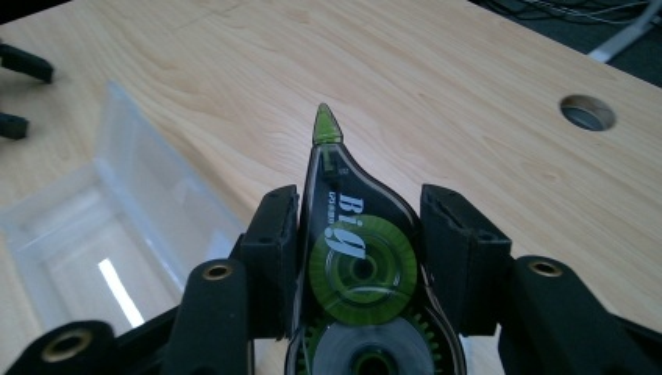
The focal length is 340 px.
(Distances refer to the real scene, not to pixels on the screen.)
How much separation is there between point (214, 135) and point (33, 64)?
8.00 inches

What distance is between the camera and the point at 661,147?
0.295 meters

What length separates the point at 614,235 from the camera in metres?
0.249

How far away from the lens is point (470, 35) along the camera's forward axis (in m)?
0.390

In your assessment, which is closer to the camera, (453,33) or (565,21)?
(453,33)

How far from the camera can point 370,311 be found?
8.3 centimetres

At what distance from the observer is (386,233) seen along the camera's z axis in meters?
0.088

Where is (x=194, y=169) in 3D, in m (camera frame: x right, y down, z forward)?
(-0.115, -0.015, 0.287)

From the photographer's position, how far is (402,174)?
0.924ft

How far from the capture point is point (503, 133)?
1.004 feet

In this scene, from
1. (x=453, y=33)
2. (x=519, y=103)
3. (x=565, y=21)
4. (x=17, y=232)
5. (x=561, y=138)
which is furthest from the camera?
(x=565, y=21)

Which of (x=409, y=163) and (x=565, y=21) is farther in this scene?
(x=565, y=21)

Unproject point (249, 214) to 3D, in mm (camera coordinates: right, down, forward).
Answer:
(-63, 21, 261)

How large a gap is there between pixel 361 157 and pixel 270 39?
0.198 meters

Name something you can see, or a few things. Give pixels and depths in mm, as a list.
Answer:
- correction tape dispenser (359, 258): 86 mm

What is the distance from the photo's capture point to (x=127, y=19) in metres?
0.419

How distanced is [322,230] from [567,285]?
0.176 feet

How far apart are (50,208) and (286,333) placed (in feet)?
0.934
